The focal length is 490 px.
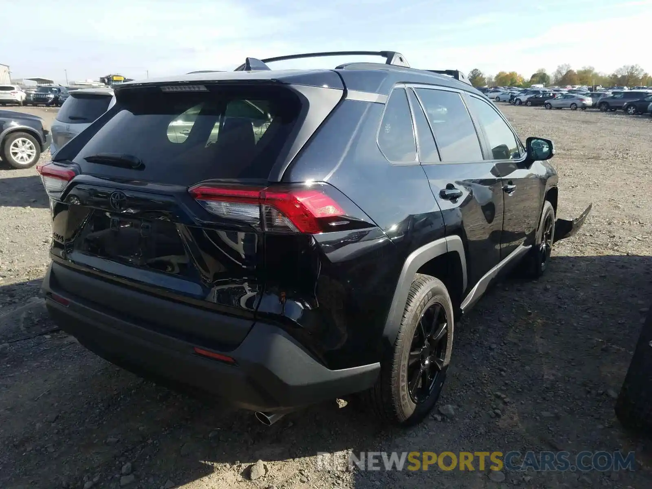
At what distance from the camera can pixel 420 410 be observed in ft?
8.71

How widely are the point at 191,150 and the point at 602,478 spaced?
2.42m

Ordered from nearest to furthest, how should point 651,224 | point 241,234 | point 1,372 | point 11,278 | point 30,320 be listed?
point 241,234, point 1,372, point 30,320, point 11,278, point 651,224

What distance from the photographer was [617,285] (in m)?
4.62

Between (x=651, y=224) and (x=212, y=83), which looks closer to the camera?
(x=212, y=83)

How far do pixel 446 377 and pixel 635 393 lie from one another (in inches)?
41.3

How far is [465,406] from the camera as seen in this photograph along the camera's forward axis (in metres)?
2.88

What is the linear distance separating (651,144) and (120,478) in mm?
20397

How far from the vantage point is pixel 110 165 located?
225cm

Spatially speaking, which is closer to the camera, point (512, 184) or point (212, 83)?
point (212, 83)

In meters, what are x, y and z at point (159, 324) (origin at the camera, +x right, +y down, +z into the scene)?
(-0.69, 0.33, 2.05)

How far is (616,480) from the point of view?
7.62 ft

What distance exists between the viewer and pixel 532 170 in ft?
13.6

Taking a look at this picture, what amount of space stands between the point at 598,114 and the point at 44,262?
125ft

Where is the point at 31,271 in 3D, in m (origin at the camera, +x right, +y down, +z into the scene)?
(-2.93, 0.27, 4.92)

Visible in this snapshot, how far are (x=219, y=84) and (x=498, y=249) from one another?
2306mm

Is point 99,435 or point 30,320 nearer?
point 99,435

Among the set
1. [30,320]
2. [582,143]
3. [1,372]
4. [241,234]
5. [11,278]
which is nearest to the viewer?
[241,234]

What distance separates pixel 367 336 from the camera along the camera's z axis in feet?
6.93

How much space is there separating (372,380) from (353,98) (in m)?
1.27

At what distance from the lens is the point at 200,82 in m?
2.18

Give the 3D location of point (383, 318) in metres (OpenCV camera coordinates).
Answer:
(0.25, 0.32, 2.17)

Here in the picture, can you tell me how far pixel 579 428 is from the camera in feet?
8.77
